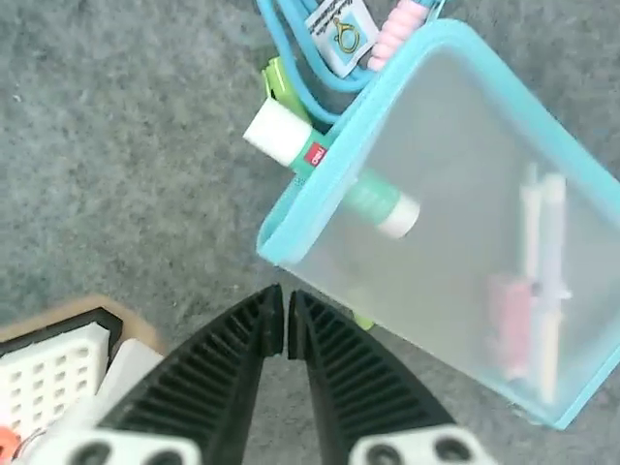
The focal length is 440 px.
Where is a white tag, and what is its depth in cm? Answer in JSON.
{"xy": [343, 29], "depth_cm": 18.8}
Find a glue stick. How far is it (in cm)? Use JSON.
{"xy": [278, 133], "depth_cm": 17.5}
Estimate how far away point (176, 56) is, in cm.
18.3
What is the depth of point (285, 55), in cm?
18.4
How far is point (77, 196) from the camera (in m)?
0.193
